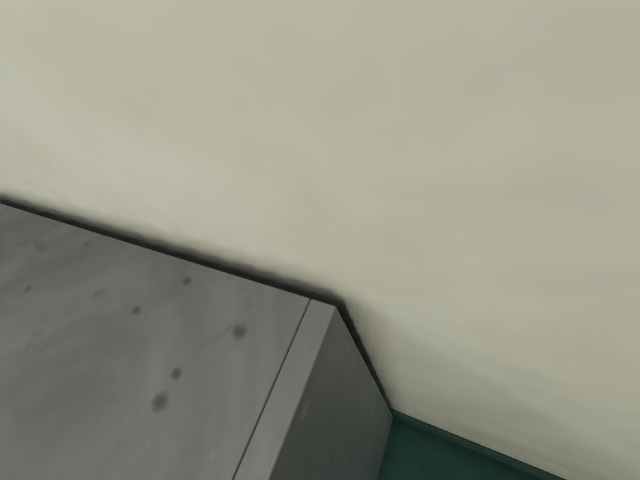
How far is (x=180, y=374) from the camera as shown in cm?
28.0

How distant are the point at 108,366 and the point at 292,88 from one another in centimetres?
30.0

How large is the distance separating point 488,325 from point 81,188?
0.364 meters

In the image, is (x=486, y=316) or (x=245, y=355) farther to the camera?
(x=245, y=355)

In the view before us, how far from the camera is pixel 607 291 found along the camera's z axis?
0.150 metres

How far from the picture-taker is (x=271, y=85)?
0.407 ft

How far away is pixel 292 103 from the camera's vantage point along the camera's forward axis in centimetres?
12.8

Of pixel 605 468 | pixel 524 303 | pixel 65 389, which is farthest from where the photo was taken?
pixel 605 468

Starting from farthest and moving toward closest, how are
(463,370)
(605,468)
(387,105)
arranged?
(605,468), (463,370), (387,105)

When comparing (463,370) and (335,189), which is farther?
(463,370)

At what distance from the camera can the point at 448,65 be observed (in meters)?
0.094

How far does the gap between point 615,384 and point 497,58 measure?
0.836ft

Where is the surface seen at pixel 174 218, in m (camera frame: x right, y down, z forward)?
(-0.124, -0.018, 0.289)

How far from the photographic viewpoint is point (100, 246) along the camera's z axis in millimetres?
385

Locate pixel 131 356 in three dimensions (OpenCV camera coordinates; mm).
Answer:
(-166, 103, 300)

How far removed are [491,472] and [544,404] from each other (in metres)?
0.757

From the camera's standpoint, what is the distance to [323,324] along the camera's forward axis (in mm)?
274

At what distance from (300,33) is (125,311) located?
0.317m

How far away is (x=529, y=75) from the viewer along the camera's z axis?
8.8cm

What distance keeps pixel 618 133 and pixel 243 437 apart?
26.5cm

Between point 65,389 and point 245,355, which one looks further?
point 65,389

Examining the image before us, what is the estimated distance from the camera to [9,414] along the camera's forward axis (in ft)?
0.974

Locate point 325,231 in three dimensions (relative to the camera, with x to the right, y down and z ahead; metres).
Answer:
(0.003, -0.005, 0.204)
